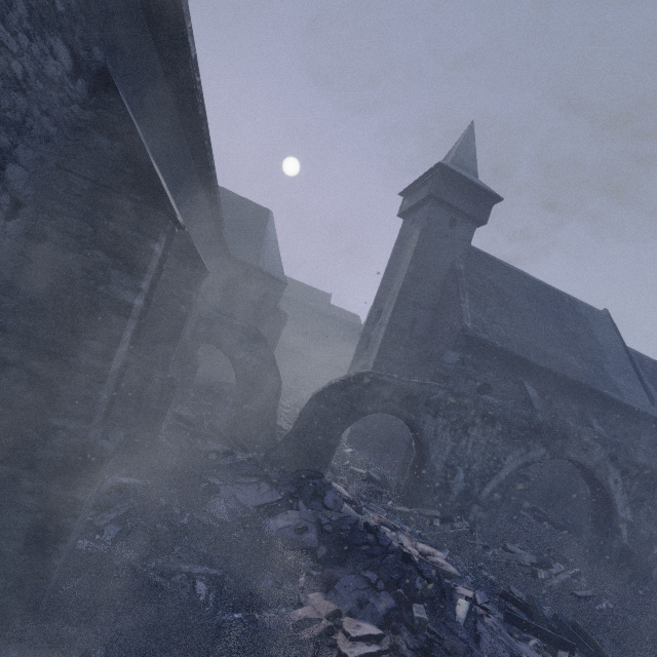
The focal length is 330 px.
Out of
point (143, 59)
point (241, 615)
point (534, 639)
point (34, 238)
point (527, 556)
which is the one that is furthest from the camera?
point (527, 556)

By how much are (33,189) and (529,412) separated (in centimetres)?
1359

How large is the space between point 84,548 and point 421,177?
66.5 feet

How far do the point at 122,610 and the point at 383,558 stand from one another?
4.48m

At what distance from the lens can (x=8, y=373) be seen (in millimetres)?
3512

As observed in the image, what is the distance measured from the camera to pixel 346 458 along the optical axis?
13.0 meters

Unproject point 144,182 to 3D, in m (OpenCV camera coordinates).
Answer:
(-2.08, -1.65, 3.71)

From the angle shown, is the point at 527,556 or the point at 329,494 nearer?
the point at 329,494

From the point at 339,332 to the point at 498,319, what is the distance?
2579cm

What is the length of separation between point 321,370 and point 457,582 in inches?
1162

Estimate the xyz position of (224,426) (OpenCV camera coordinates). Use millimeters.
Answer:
(-3383, 3183, 10664)

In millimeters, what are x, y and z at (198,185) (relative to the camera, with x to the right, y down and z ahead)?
(-3444, -3797, 8711)

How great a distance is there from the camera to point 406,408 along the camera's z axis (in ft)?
34.5

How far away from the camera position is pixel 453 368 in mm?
14273

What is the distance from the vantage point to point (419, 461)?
10883 millimetres

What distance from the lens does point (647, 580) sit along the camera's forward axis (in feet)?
39.4

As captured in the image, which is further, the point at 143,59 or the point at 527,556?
the point at 527,556

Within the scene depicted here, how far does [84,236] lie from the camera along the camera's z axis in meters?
3.62

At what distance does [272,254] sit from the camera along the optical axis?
2281 centimetres

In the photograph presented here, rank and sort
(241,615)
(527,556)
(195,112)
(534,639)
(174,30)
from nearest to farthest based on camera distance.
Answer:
(174,30) → (241,615) → (195,112) → (534,639) → (527,556)

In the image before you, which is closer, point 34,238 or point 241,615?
point 34,238

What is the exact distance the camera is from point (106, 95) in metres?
3.60

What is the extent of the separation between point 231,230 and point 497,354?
17.4m
